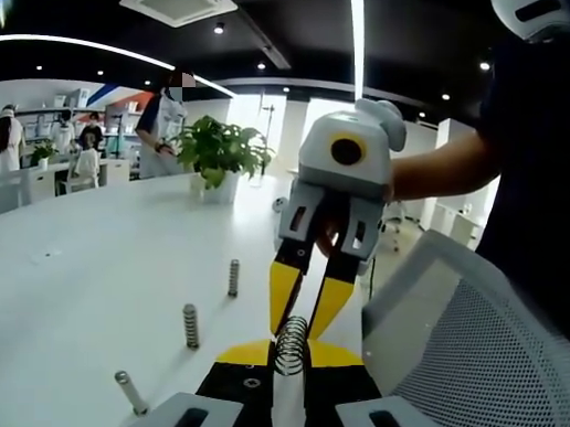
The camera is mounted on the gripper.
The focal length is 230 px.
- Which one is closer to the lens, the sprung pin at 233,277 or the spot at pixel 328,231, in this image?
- the spot at pixel 328,231
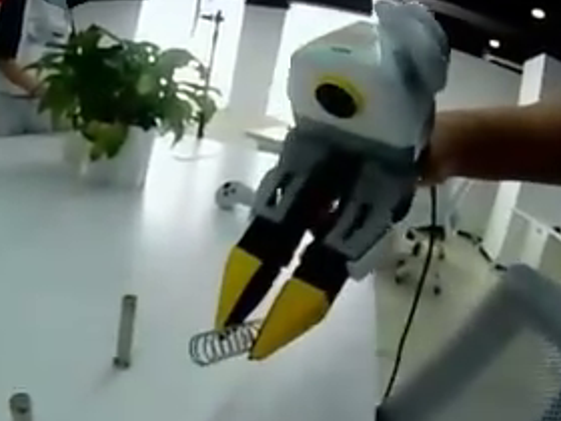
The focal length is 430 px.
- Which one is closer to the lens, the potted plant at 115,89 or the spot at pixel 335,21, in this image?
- the potted plant at 115,89
